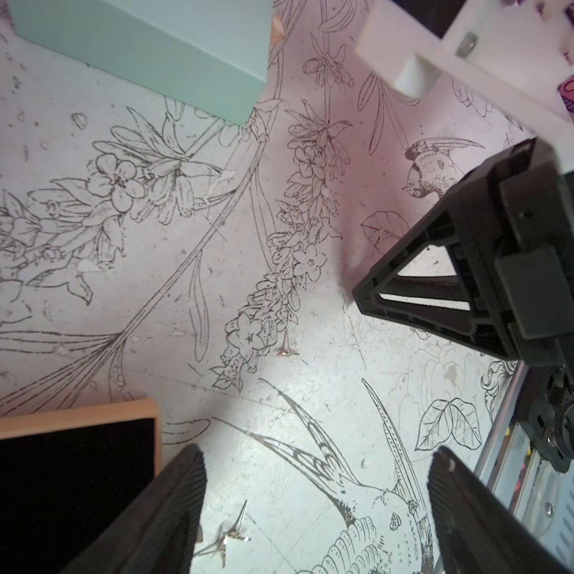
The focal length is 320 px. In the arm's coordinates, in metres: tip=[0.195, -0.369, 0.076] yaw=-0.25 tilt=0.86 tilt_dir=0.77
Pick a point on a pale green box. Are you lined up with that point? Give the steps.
Pale green box: pixel (189, 49)
Where the gripper would land if lowered straight down: (245, 427)
Offset right in the picture: about -0.043 m
Offset up in the picture: about 0.141 m
Picture right, in the arm's axes = (cos(yaw), sin(yaw)) = (cos(-0.25), sin(-0.25)) = (0.969, -0.247)
Picture up, in the arm's axes = (-sin(yaw), cos(yaw)) = (0.247, 0.969)
Move = offset right * picture right + offset up * picture up = -0.043 * (0.969, -0.247) + 0.141 * (0.247, 0.969) = (-0.007, 0.147) m
Goal = tip + move = (0.195, -0.369) + (-0.007, 0.147) = (0.188, -0.222) m
Length of the move = sqrt((-0.007)^2 + 0.147^2) = 0.147 m
Lined up (within 0.02 m)? 0.147 >= 0.02, so no
